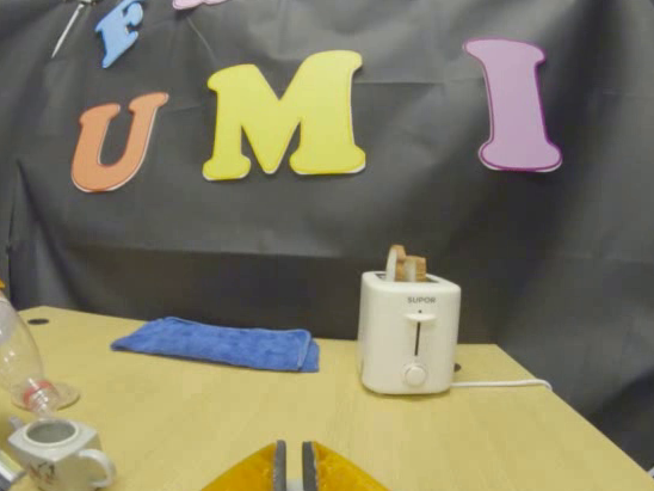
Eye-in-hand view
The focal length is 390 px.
<question>How far would I have to move to get from the folded blue towel at [221, 344] to the white toaster at [408, 331] in a straight line? Answer in a sentence.</question>
<answer>The folded blue towel at [221, 344] and the white toaster at [408, 331] are 338 mm apart.</answer>
<question>the depth at the teapot at [60, 458]? Answer in a sentence.</question>
<answer>The range from the camera to the teapot at [60, 458] is 167 mm.</answer>
<question>how far apart pixel [508, 136] and the teapot at [60, 458]
Answer in a sentence.</question>
<answer>The direct distance between pixel [508, 136] and the teapot at [60, 458] works out to 744 mm.</answer>
<question>How much farther away does pixel [145, 348] sit than the white toaster at [408, 331]? Answer in a sentence.</question>
<answer>The depth offset of pixel [145, 348] relative to the white toaster at [408, 331] is 129 mm.</answer>
<question>Camera distance of the folded blue towel at [221, 344]? Answer in a sentence.</question>
<answer>From the viewpoint of this photo, the folded blue towel at [221, 344] is 616 mm away.</answer>
<question>Pick the farther one: the table at [547, 484] or pixel [371, 172]. Answer in a sentence.</question>
<answer>Between the table at [547, 484] and pixel [371, 172], the one lying at greater depth is pixel [371, 172].</answer>
<question>I need to know which is nearer the camera, pixel [508, 136] or pixel [524, 386]. Answer in a sentence.</question>
<answer>Of the two, pixel [508, 136] and pixel [524, 386], the one nearest the camera is pixel [524, 386].</answer>
<question>distance from camera to pixel [57, 105]? Tell me briefly.</question>
<answer>Pixel [57, 105] is at a depth of 914 mm.</answer>
